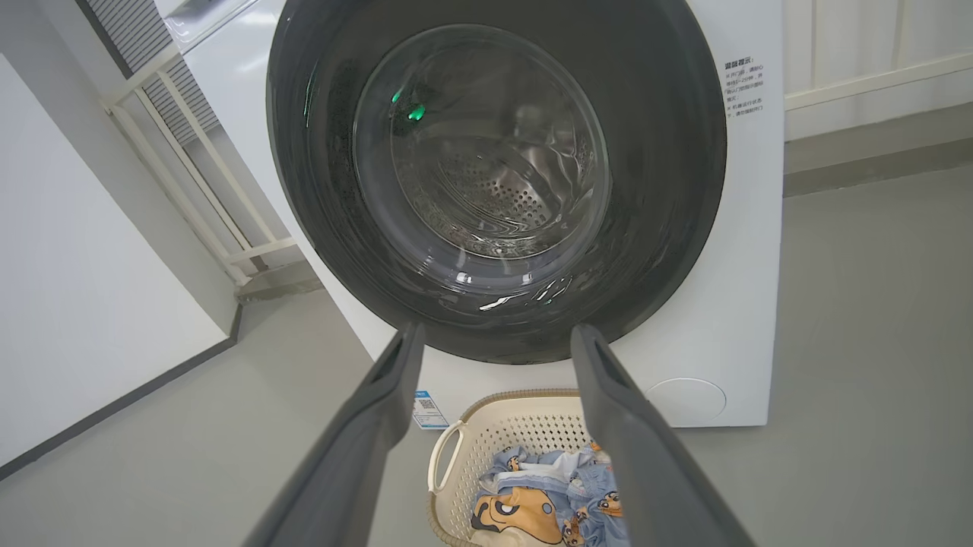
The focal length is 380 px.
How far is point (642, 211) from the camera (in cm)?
35.7
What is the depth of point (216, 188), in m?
1.593
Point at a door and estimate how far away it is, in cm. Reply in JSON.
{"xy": [668, 152], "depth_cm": 31.5}
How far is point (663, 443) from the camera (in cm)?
6.5
